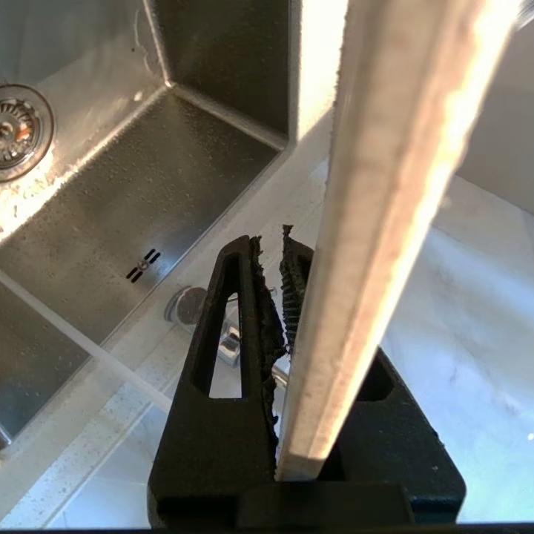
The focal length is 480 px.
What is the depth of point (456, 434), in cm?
55.7
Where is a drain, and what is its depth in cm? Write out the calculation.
Location: (5, 130)
Opposite edges: (5, 85), (5, 180)
Size in the image = 180 - 85 = 95 px
Actual size ≈ 10.9 cm
Depth = focal length · actual size / size in the image = 480 · 10.9 / 95 = 55.1 cm
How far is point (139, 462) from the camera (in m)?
0.564
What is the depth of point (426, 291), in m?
0.640
